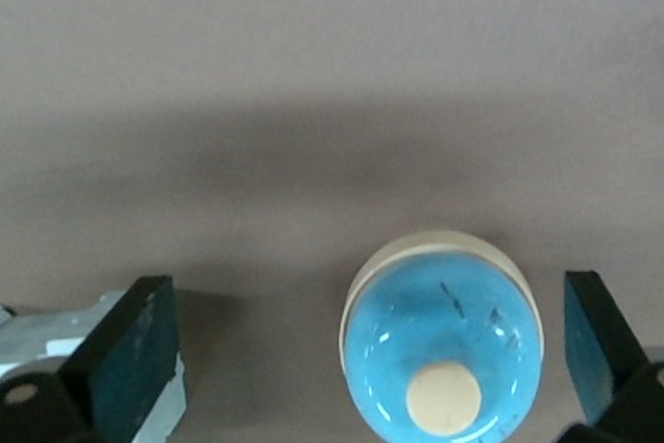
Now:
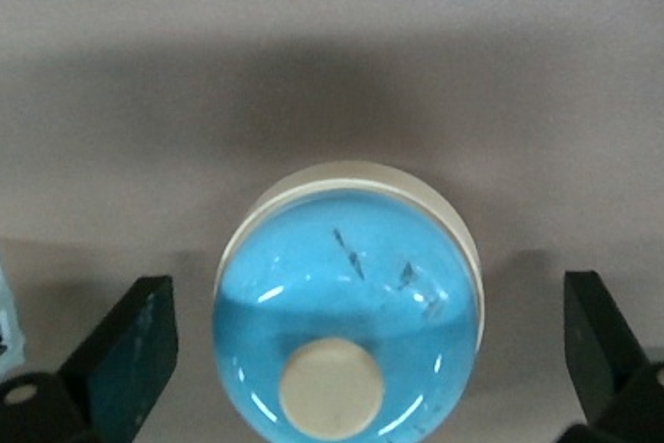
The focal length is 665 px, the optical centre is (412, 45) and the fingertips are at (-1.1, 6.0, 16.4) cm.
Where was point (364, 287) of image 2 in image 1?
[464, 324]
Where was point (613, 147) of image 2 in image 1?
[637, 219]
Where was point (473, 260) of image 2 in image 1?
[534, 307]
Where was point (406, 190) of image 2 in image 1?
[487, 254]
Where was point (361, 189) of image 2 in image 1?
[456, 252]
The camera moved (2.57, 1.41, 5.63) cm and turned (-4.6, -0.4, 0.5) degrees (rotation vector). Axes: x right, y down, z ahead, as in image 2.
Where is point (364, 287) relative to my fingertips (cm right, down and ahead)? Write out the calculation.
Match in image 1: (464, 324)
Lens distortion: small
With the camera's turn undone = (464, 324) rotated by (4.6, 0.4, -0.5) degrees = (469, 263)
Shift in x = 469 - 364 = 105 px
Pixels from centre = 469 - 412 = 57 px
Depth = (focal length * move right - pixels from centre * move ahead) / shift = (665 * 2.57 - 57 * 5.63) / 105 = (1709.05 - 320.91) / 105 = 1388.14 / 105 = 13.2 cm
Right of the camera = (x - centre x) * depth / focal length = (364 - 412) * 13.2 / 665 = -1.0 cm
Down from the camera = (y - centre y) * depth / focal length = (287 - 45) * 13.2 / 665 = 4.8 cm
Offset = (right, down, depth) - fingertips = (-1.0, 4.8, 13.2) - (-1.1, 6.0, 16.4) = (0.1, -1.2, -3.2) cm
Is that point where the fingertips would close? maybe
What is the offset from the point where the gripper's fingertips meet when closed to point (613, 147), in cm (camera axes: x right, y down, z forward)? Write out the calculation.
Match in image 1: (637, 219)
Lens distortion: small
With the camera's turn undone = (637, 219) rotated by (4.6, 0.4, -0.5) degrees = (639, 161)
Shift in x = 639 - 613 = 26 px
Pixels from centre = 639 - 412 = 227 px
Depth = (focal length * move right - pixels from centre * move ahead) / shift = (665 * 2.57 - 227 * 5.63) / 26 = (1709.05 - 1278.01) / 26 = 431.04 / 26 = 16.6 cm
Right of the camera = (x - centre x) * depth / focal length = (613 - 412) * 16.6 / 665 = 5.0 cm
Down from the camera = (y - centre y) * depth / focal length = (147 - 45) * 16.6 / 665 = 2.5 cm
Offset = (right, down, depth) - fingertips = (5.0, 2.5, 16.6) - (-1.1, 6.0, 16.4) = (6.1, -3.5, 0.2) cm
Is that point where the fingertips would close? no
